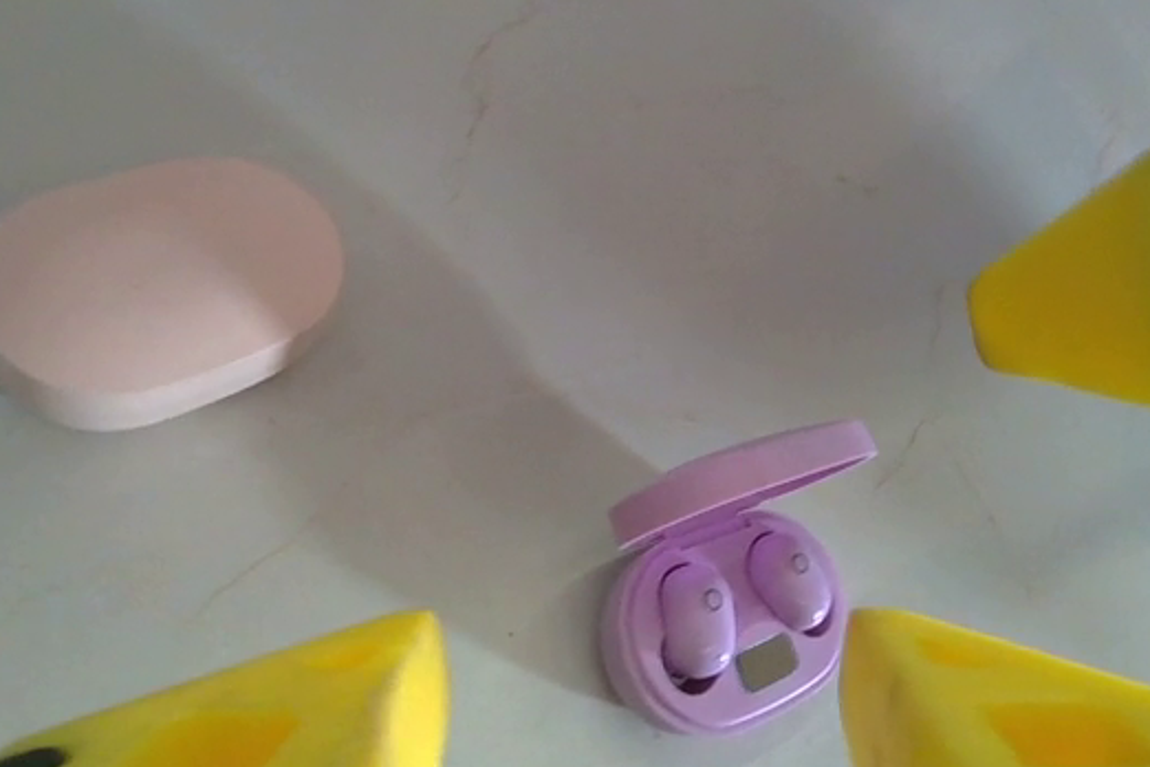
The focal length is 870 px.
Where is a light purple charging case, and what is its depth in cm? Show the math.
Location: (703, 514)
Edge pixels: (722, 732), (746, 444)
Apparent span = √((746 − 722)² + (732 − 444)²) = 289 px
True span ≈ 5.9 cm
Distance from the camera = focal length × true span / apparent span = 870 × 5.9 / 289 = 17.8 cm
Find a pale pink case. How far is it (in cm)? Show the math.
Location: (139, 294)
Edge pixels: (127, 172), (190, 409)
Apparent span = √((190 − 127)² + (409 − 172)²) = 245 px
True span ≈ 4.2 cm
Distance from the camera = focal length × true span / apparent span = 870 × 4.2 / 245 = 14.9 cm
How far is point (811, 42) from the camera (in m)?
0.32
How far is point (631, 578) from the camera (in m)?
0.17
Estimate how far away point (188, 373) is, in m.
0.14
